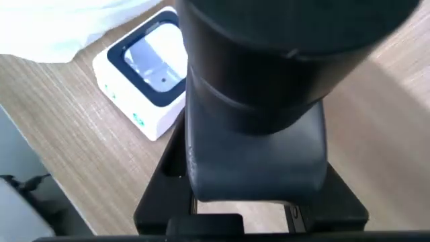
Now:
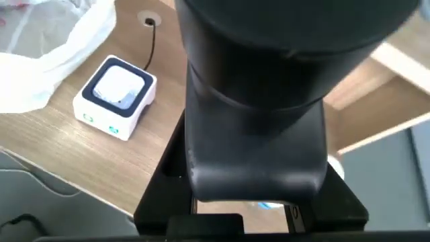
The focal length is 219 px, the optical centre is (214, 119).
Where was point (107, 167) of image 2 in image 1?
[113, 173]
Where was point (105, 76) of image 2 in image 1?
[150, 34]
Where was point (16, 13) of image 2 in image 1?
out of view
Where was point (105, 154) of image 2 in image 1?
[118, 152]
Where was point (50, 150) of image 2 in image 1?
[50, 122]
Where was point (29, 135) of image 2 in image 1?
[35, 94]
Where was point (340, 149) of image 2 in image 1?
out of view
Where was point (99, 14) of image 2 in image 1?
out of view
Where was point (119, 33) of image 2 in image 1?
out of view
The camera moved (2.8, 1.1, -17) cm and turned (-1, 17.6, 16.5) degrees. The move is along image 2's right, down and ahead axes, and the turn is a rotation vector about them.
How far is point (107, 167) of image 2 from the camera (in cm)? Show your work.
In image 1: (113, 173)
Lens distortion: small
With the camera's turn undone = (113, 173) rotated by (1, -17.6, -16.5) degrees = (42, 223)
Shift in x = 42 - 107 = -65 px
Pixels from centre = 42 - 214 = -172 px
Depth = (focal length * move right - pixels from centre * move ahead) / shift = (219 * 2.8 - (-172) * (-17)) / (-65) = (613.2 - 2924) / (-65) = -2310.8 / (-65) = 35.6 cm
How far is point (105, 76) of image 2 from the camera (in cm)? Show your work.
In image 1: (150, 34)
Lens distortion: small
With the camera's turn undone = (150, 34) rotated by (1, -17.6, -16.5) degrees = (39, 51)
Shift in x = 39 - 105 = -66 px
Pixels from centre = 39 - 214 = -175 px
Depth = (focal length * move right - pixels from centre * move ahead) / shift = (219 * 2.8 - (-175) * (-17)) / (-66) = (613.2 - 2975) / (-66) = -2361.8 / (-66) = 35.8 cm
